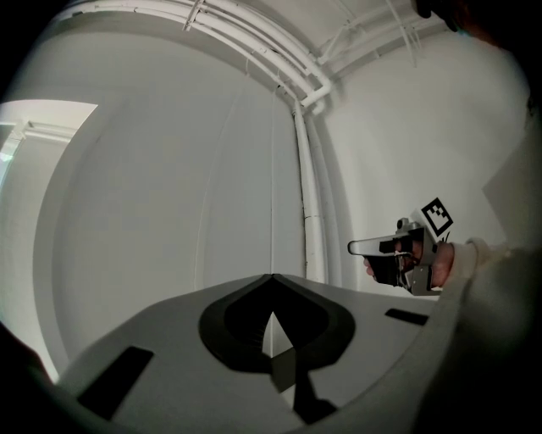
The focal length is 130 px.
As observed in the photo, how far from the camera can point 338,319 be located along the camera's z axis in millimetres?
46

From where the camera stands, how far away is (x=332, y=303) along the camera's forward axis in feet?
0.192

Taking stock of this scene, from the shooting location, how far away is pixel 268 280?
0.097 m
